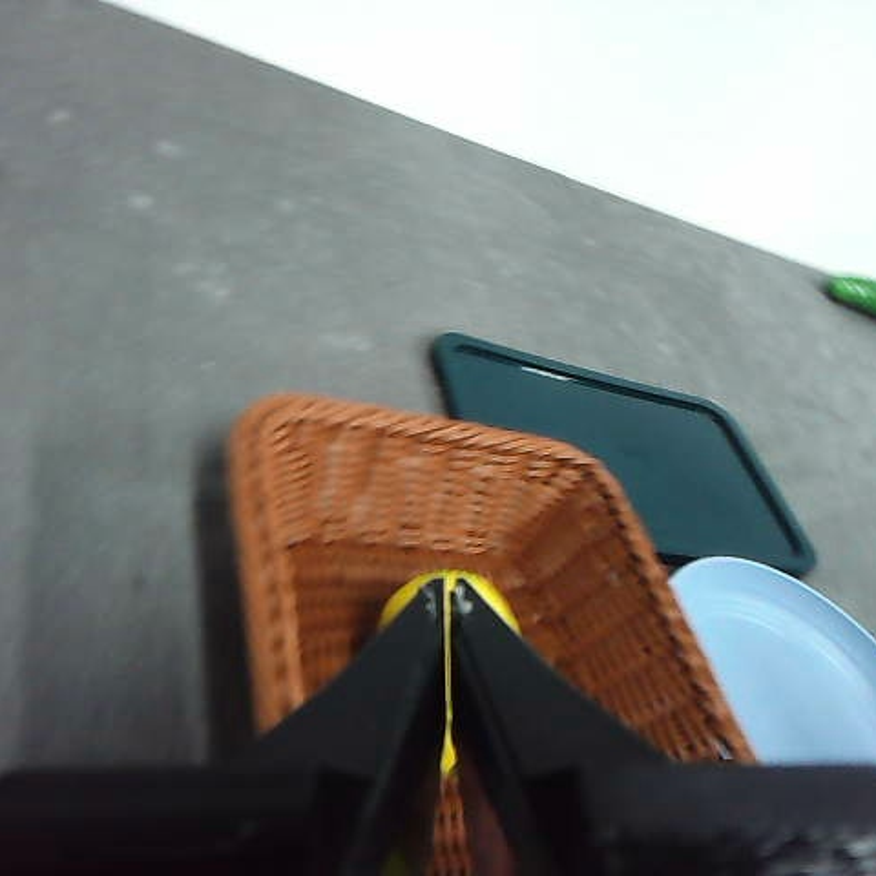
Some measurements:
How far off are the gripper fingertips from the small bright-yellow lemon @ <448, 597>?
Distance is 0.2 inches.
